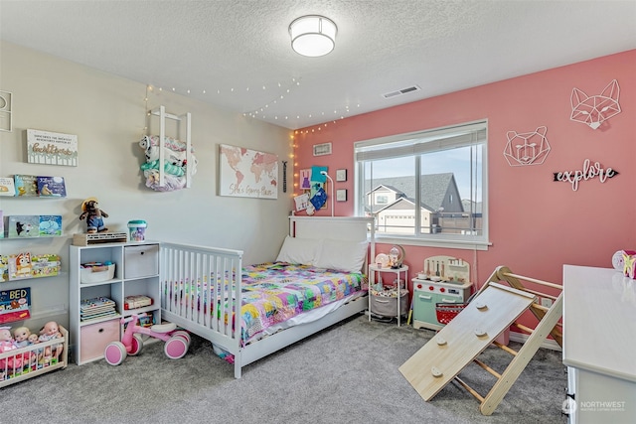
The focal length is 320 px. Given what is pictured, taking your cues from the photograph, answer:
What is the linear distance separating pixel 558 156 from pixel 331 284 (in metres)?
2.28

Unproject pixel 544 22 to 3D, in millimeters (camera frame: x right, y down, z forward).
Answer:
(1443, -1212, 2016)

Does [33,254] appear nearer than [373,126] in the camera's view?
Yes

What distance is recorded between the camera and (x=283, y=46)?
2.30 m

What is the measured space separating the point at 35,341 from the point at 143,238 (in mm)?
982

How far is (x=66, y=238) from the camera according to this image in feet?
8.25

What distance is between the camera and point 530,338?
1693mm

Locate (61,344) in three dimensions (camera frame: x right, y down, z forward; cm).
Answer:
(-185, 95, 228)

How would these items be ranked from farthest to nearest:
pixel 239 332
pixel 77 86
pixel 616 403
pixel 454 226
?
pixel 454 226 > pixel 77 86 > pixel 239 332 > pixel 616 403

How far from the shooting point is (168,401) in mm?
1895

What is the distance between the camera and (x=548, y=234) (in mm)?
2707

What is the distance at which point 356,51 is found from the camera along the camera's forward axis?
2373 mm

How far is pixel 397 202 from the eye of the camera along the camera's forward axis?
12.2ft

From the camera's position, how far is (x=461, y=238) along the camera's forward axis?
3.24 meters

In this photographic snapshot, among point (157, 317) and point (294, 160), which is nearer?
point (157, 317)

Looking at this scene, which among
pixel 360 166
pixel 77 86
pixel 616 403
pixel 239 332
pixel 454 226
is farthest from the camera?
pixel 360 166

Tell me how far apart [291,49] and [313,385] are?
238 centimetres

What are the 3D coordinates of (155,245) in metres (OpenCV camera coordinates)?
(-1.45, 0.30, 2.81)

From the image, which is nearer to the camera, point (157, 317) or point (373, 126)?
point (157, 317)

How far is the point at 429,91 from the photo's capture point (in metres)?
3.18

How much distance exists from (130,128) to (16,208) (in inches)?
41.9

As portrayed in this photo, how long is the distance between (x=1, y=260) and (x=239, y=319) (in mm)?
1707

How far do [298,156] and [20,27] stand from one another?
2975mm
